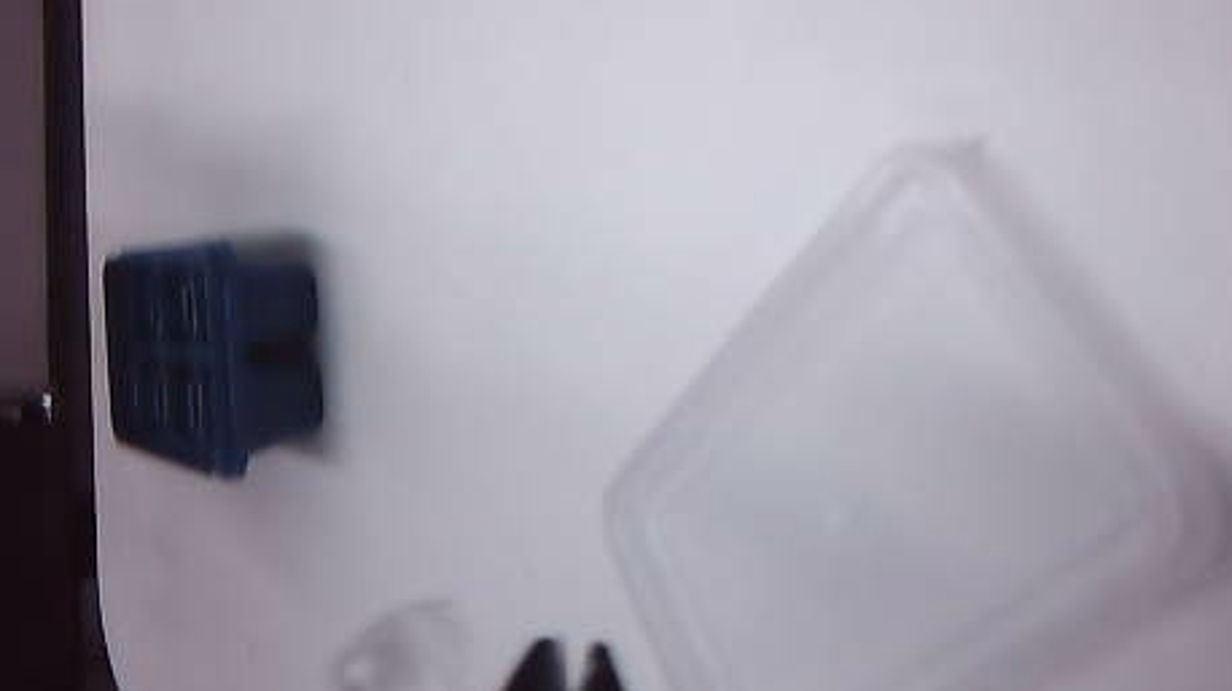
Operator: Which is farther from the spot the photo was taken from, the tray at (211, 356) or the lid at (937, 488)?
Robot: The tray.
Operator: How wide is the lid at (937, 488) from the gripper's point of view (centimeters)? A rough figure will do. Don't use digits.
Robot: Seven centimetres.
